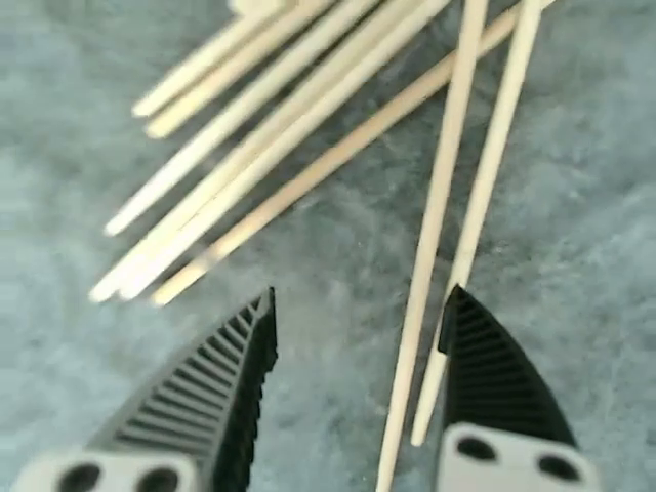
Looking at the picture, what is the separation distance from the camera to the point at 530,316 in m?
0.15

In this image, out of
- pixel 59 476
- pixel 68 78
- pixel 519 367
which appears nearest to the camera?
pixel 59 476

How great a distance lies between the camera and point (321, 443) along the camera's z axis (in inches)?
6.65

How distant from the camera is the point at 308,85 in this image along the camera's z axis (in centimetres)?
12.4

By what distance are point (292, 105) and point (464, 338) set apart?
0.07 m

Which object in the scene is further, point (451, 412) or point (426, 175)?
point (426, 175)

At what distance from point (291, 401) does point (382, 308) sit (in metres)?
0.05

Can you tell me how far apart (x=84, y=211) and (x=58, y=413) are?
0.08m

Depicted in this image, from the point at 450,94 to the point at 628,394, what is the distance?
0.12m

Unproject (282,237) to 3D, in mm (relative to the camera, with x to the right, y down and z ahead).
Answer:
(-14, -4, 142)

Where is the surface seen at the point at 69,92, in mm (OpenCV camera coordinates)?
(-73, -44, 131)

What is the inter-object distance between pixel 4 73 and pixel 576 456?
0.17 meters

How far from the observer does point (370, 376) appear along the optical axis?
158mm

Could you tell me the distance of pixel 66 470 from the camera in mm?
71

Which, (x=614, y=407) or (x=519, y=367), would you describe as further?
(x=614, y=407)

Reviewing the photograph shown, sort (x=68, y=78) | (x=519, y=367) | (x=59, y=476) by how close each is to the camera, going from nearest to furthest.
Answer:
(x=59, y=476) < (x=519, y=367) < (x=68, y=78)

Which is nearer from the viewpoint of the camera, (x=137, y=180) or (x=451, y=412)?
(x=451, y=412)

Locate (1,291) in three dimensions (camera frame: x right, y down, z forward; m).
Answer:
(-0.107, 0.014, 0.152)

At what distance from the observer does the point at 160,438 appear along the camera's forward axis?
82 millimetres

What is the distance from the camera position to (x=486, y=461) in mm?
73

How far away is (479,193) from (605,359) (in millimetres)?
72

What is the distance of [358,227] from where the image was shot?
0.458 ft

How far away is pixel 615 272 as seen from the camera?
0.14 m
